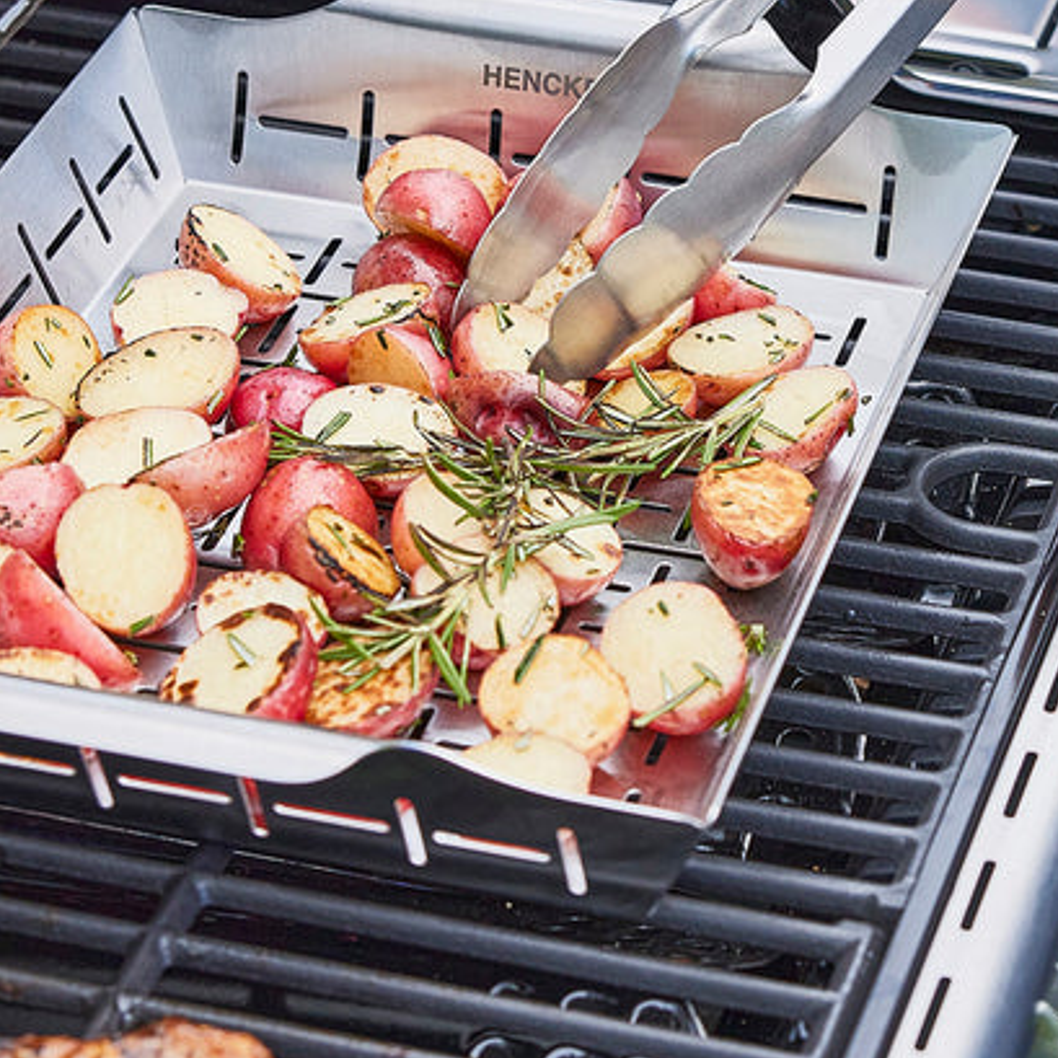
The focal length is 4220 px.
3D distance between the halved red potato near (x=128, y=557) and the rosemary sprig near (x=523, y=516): 10.4 cm
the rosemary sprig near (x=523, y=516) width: 3.7 cm
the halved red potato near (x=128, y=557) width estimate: 3.7 cm
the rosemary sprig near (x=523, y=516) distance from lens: 111.6 cm
